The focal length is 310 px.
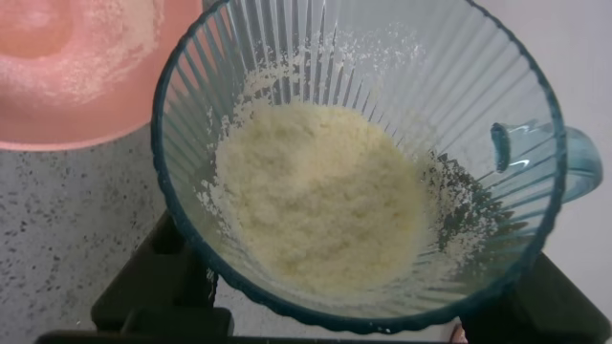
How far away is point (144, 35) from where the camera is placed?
0.190 m

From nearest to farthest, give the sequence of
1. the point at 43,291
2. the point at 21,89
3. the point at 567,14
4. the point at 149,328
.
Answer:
the point at 149,328 → the point at 21,89 → the point at 43,291 → the point at 567,14

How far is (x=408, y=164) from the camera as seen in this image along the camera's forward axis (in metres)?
0.124

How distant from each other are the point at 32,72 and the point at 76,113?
1.46 inches

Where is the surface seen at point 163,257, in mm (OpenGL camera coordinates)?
(-35, -21, -78)

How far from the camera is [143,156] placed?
229 millimetres

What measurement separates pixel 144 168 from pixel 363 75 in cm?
18.2

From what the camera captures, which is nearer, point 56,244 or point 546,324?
point 546,324

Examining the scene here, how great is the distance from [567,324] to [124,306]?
0.313 ft

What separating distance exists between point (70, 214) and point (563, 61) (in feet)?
2.012

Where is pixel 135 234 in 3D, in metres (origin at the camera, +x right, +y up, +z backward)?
(-0.126, -0.044, -0.231)

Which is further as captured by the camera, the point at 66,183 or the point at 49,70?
the point at 66,183

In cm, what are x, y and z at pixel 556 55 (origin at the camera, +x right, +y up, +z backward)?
(36.2, 17.2, -44.0)

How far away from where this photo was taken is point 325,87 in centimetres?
12.5

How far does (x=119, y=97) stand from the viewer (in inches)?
6.92

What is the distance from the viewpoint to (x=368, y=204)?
0.117 meters

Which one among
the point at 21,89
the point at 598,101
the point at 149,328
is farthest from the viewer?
the point at 598,101

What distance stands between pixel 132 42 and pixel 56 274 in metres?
0.156

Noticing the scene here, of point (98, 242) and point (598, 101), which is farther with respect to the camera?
point (598, 101)

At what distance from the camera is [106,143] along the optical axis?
0.210m

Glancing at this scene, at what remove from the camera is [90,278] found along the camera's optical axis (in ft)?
0.696

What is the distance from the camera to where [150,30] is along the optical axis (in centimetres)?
18.8

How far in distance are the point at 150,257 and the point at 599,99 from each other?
0.646 meters
